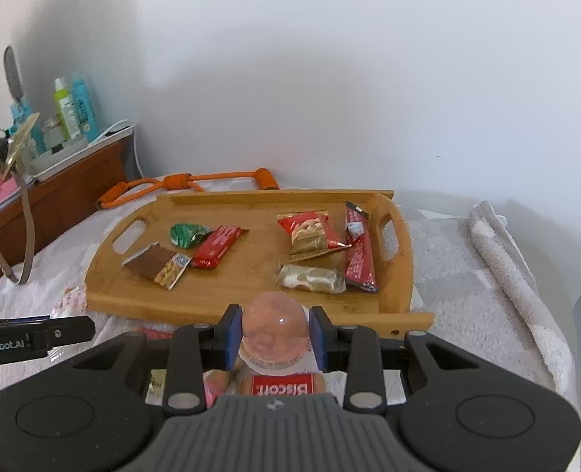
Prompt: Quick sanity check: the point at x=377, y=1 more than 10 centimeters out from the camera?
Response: yes

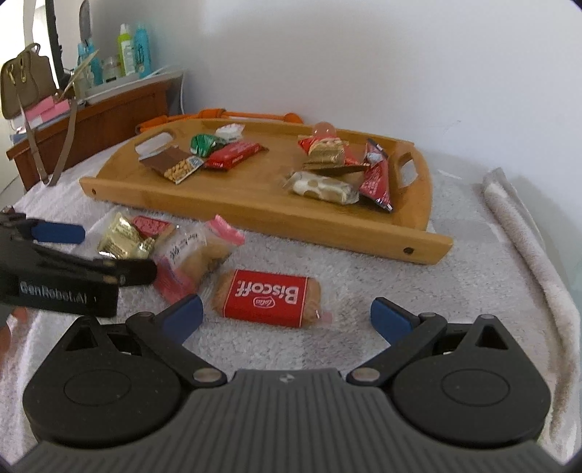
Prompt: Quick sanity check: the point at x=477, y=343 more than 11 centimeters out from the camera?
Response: no

